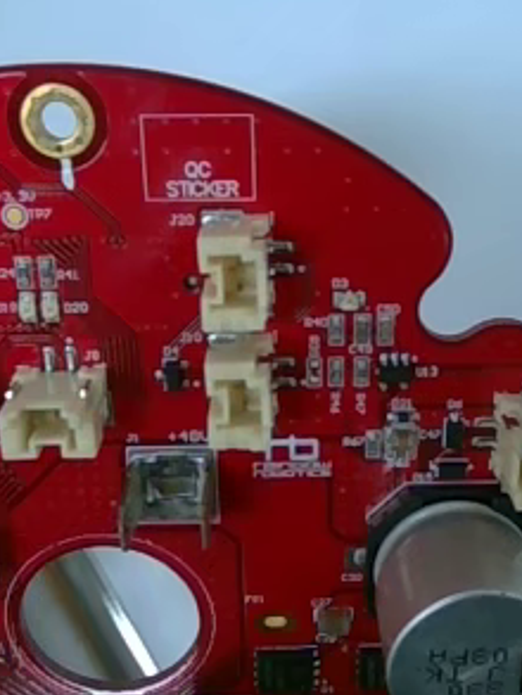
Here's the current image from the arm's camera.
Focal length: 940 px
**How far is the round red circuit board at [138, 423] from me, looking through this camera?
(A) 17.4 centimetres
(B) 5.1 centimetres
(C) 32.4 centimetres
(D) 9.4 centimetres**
D

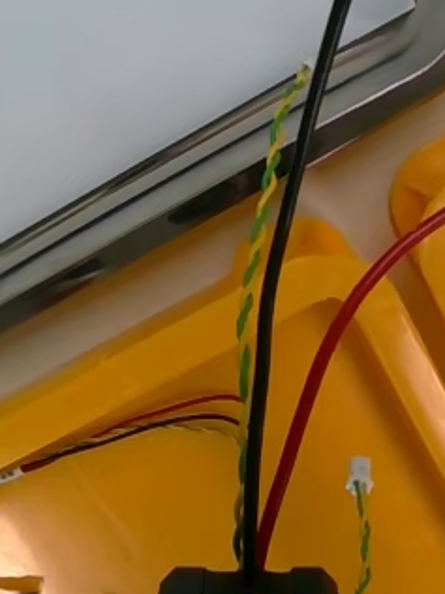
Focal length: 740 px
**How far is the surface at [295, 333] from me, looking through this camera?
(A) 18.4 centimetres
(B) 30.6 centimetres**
B

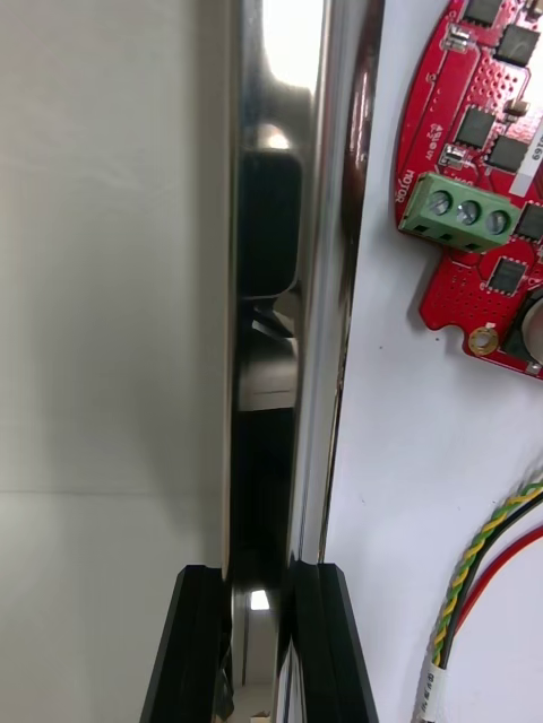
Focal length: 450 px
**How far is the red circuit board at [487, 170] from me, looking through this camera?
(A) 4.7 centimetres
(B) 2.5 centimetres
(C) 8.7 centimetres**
C

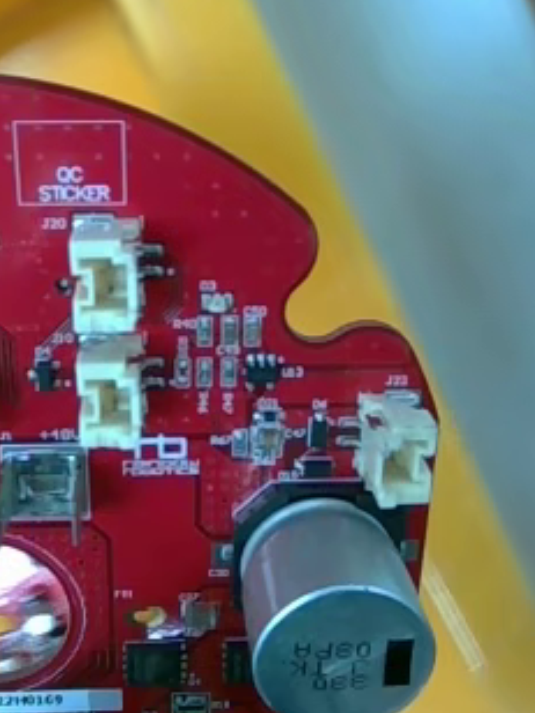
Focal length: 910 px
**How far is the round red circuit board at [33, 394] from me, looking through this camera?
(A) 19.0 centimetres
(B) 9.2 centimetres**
B

